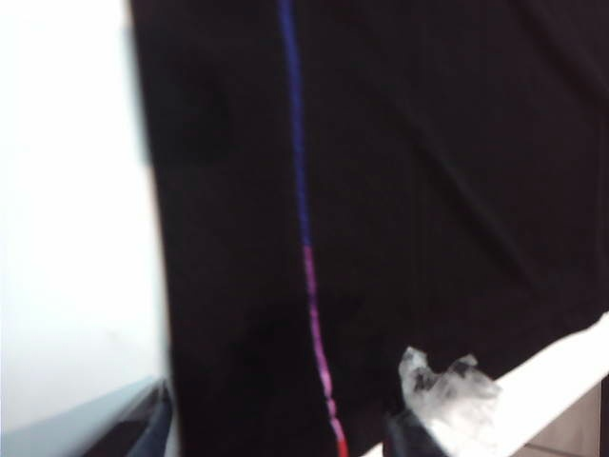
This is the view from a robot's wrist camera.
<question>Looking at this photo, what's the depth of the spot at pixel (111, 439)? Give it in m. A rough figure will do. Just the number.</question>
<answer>0.08</answer>
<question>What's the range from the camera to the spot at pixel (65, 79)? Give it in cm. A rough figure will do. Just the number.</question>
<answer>8</answer>
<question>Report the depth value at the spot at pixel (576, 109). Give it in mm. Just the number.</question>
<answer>195</answer>
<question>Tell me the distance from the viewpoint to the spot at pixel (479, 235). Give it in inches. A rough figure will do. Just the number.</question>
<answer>6</answer>
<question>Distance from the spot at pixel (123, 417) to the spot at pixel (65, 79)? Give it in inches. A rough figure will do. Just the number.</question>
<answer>3</answer>
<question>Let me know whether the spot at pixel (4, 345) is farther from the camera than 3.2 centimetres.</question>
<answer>Yes</answer>
